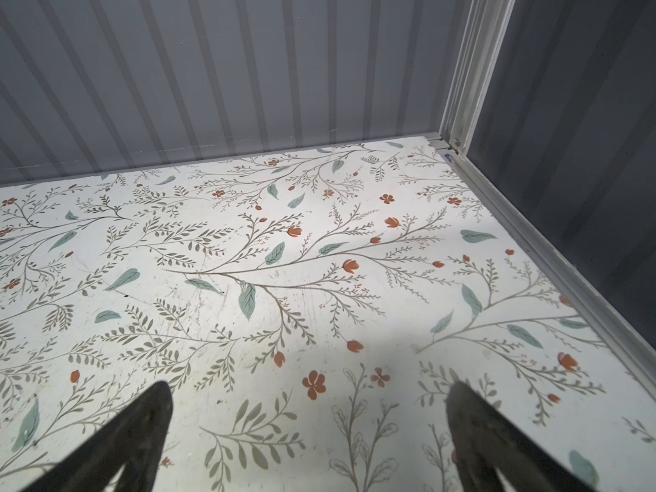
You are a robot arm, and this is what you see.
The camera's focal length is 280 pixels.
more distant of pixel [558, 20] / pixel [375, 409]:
Pixel [558, 20].
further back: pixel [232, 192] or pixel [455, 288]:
Pixel [232, 192].
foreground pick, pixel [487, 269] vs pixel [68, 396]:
Pixel [68, 396].
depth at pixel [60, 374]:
20 cm.
